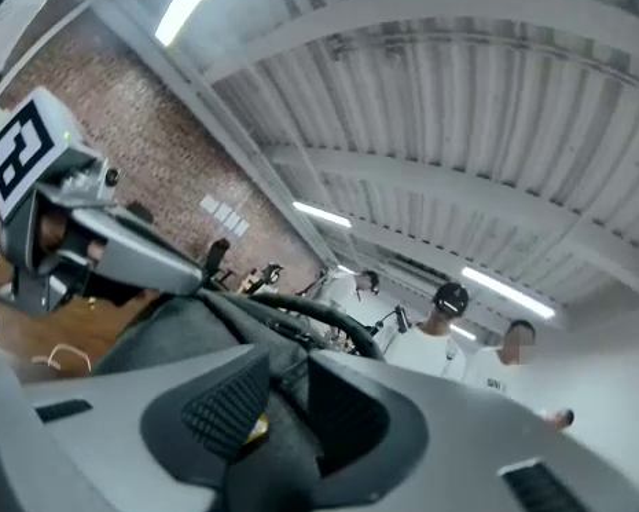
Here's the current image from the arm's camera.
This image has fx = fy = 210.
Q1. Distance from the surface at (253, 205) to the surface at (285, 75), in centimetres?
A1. That's roughly 260.7 centimetres.

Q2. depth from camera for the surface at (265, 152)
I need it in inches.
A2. 129.9 inches or so.

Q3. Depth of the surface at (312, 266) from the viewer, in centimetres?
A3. Roughly 590.4 centimetres from the viewpoint.

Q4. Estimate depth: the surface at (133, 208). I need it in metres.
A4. Approximately 2.279 metres.

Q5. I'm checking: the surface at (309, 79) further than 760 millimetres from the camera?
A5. Yes

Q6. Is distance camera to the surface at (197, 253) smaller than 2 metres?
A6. No

